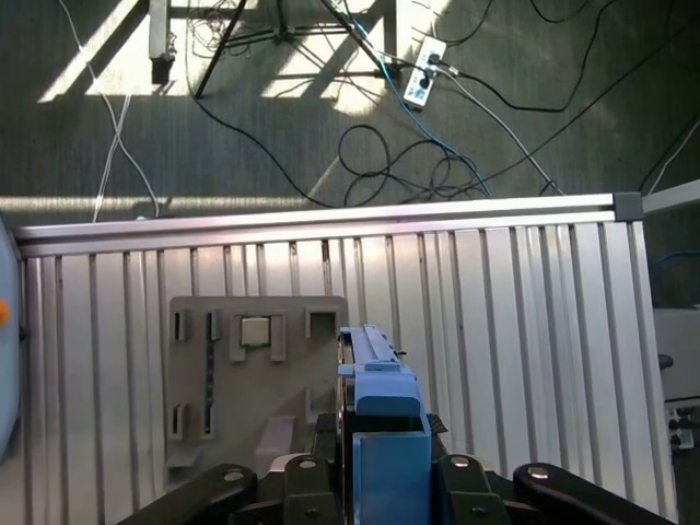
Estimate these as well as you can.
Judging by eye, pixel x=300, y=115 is 141.1 centimeters from the camera.
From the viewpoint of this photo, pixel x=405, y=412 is 12.2 centimeters away.
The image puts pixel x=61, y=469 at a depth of 49.6 centimeters.
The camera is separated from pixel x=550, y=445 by 53.7 centimeters.
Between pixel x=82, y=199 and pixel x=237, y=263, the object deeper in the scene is pixel x=82, y=199.
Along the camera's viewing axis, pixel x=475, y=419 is 53.3 centimeters out.
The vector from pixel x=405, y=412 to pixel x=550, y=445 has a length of 51.2 centimeters.
